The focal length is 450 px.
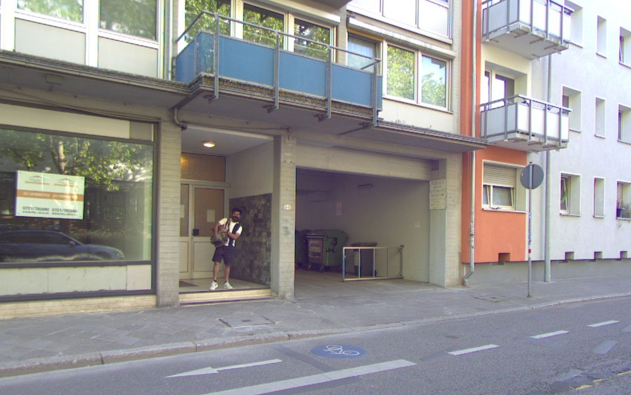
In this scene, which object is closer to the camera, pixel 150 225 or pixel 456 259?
pixel 150 225

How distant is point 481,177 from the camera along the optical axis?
13794mm

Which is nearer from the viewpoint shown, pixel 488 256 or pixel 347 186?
pixel 488 256

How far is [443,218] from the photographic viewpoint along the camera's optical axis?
12.5m

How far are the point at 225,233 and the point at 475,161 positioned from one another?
302 inches

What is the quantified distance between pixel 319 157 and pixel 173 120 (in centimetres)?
386

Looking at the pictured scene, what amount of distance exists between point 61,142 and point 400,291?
794 cm

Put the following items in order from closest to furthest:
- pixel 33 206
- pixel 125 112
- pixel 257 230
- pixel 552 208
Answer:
pixel 33 206 < pixel 125 112 < pixel 257 230 < pixel 552 208

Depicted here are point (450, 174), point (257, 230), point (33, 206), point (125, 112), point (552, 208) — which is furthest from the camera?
point (552, 208)

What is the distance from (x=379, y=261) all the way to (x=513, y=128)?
209 inches

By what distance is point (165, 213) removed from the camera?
8.06 metres

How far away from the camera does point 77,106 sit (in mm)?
7305

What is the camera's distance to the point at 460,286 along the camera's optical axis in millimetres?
12152

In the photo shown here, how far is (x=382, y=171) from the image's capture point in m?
12.1

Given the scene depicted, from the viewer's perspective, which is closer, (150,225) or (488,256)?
(150,225)

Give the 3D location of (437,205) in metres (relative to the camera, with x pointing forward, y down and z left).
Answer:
(12.72, 0.22, -3.31)

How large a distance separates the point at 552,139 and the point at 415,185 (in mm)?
3888

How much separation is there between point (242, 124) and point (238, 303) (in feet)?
11.3

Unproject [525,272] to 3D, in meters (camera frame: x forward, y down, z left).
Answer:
(14.77, 2.31, -6.60)

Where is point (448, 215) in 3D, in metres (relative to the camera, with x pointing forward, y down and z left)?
(12.68, 0.50, -3.62)

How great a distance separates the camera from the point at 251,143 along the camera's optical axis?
10.6 meters

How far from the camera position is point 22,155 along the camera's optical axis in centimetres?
1206

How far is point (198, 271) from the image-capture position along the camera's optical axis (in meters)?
10.9
